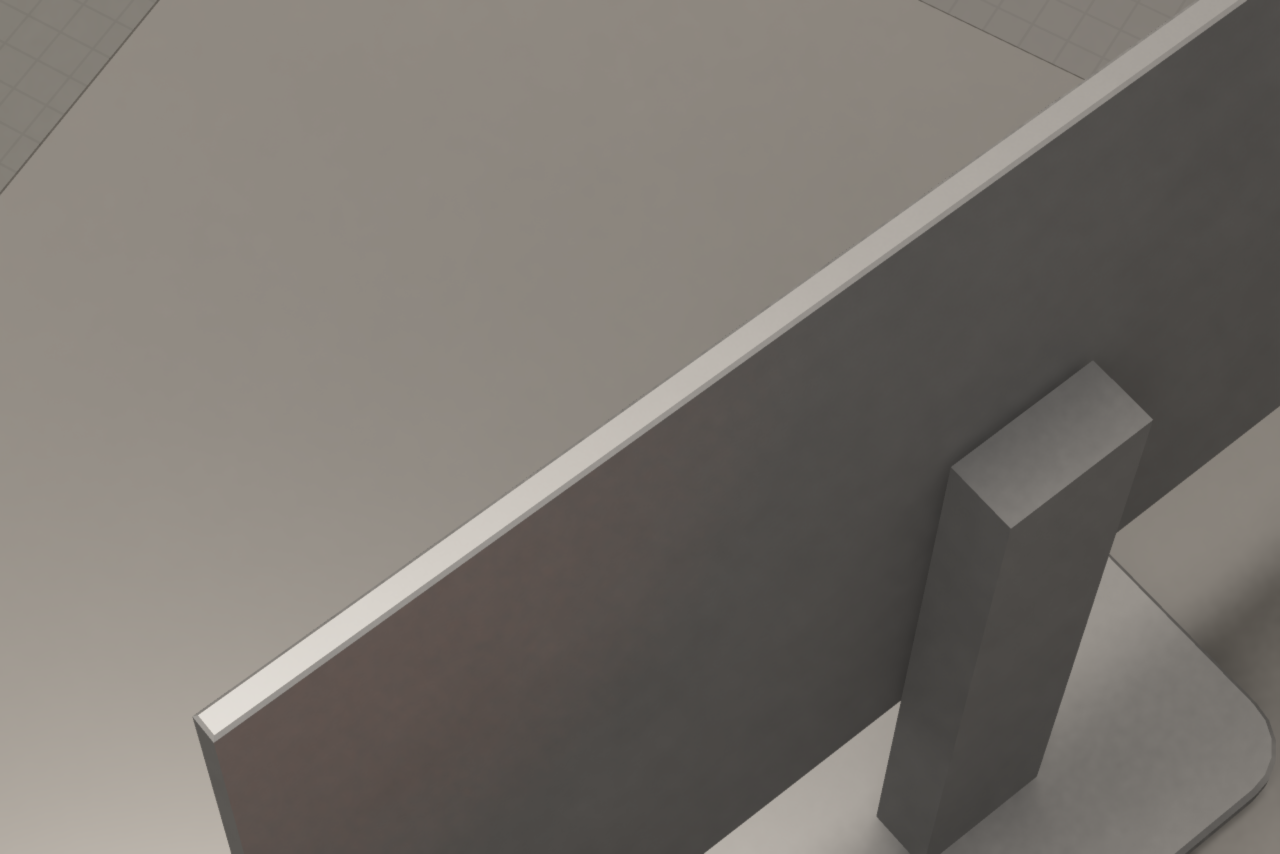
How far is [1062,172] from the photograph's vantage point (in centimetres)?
79.0

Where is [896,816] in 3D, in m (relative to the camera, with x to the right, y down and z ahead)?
(0.090, 0.137, 1.117)

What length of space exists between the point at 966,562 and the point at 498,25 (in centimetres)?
45.7

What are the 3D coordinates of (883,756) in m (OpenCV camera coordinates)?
(0.088, 0.119, 1.146)

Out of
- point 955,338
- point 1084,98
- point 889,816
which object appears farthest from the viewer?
point 889,816

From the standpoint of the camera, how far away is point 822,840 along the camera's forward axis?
1.131 meters

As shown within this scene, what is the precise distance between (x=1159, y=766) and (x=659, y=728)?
310mm

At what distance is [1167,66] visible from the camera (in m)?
0.785

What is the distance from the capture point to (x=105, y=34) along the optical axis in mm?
2127

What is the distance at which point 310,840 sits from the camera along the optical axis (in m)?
0.775

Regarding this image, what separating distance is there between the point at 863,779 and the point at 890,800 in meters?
0.031

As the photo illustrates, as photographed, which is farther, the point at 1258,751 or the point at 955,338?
the point at 1258,751

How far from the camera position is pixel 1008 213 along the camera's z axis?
78.5cm

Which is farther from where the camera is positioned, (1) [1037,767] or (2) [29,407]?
(2) [29,407]

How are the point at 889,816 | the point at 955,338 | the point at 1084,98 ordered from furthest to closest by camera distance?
the point at 889,816 > the point at 955,338 > the point at 1084,98

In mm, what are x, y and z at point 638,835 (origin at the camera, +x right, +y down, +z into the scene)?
(0, 123, 960)

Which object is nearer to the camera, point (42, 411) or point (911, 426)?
point (911, 426)

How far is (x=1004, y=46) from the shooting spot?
130.6cm

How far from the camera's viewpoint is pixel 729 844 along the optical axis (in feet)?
3.707

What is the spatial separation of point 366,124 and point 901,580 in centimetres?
41.8

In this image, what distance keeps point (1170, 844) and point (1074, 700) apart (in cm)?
6.3

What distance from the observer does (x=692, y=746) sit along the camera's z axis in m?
0.931

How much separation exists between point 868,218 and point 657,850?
14.31 inches
